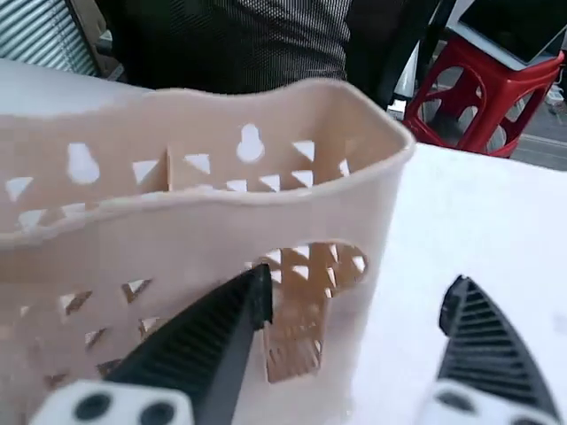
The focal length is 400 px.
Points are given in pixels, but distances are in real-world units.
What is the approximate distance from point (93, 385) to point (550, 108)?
210.0 centimetres

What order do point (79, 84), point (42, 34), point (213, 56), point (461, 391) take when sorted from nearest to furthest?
1. point (461, 391)
2. point (79, 84)
3. point (213, 56)
4. point (42, 34)

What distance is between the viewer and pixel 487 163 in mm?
376

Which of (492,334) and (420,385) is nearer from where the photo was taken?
(492,334)

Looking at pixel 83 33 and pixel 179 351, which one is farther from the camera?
pixel 83 33

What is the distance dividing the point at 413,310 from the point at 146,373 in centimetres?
22.7

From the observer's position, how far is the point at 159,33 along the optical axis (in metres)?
0.565

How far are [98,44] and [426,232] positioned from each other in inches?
24.44

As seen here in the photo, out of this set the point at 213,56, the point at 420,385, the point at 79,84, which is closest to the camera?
the point at 420,385

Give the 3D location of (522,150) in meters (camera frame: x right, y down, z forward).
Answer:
(0.896, -0.246, 1.572)

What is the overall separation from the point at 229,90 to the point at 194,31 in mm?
91

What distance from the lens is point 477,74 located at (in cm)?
119.8

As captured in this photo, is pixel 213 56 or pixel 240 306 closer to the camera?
pixel 240 306

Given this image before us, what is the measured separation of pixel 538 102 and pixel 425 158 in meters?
1.189

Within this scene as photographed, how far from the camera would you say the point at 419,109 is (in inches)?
58.46

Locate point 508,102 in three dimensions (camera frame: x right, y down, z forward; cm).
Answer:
(62.8, -32.4, 117.5)

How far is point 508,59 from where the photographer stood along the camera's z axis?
110.1 cm

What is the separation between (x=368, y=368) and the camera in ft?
0.820

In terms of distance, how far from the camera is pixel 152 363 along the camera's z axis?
0.086 m

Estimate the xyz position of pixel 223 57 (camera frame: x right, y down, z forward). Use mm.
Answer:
(-96, -214, 550)

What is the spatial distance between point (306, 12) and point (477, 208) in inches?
12.85

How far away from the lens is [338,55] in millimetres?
563

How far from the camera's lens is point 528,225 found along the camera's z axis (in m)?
0.336
